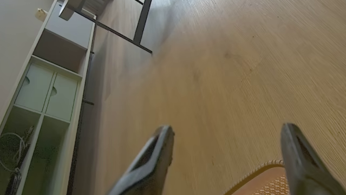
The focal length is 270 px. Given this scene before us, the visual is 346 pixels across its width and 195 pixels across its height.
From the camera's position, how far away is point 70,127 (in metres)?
1.590

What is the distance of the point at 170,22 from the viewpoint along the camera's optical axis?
1430 millimetres

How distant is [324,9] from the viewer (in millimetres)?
603

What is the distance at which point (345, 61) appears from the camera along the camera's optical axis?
1.668 ft

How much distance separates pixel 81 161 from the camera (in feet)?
5.976

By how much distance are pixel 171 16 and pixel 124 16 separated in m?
0.962

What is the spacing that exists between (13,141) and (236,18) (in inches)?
50.88

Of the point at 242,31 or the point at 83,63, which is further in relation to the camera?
the point at 83,63

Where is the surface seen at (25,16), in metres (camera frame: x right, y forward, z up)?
(-1.259, 2.539, 0.703)

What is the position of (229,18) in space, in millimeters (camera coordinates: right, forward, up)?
(209, 968, 297)

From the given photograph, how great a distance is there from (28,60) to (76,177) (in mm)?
757

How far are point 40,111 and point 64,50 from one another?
27.55 inches

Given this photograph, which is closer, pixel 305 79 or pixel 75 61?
pixel 305 79

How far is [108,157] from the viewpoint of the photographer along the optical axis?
4.838 ft

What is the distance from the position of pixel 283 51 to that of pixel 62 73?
151.1cm

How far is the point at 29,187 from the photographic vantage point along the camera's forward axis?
1.598 metres

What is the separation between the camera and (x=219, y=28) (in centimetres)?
99.7

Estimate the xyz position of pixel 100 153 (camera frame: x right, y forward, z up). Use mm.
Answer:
(-390, 1590, -308)

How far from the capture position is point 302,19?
0.655m

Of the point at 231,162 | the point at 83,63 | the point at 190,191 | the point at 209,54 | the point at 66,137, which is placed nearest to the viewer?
the point at 231,162

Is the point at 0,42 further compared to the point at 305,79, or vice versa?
the point at 0,42

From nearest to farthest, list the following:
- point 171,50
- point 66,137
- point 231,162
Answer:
point 231,162 < point 171,50 < point 66,137

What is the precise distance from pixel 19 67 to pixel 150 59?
3.763 feet
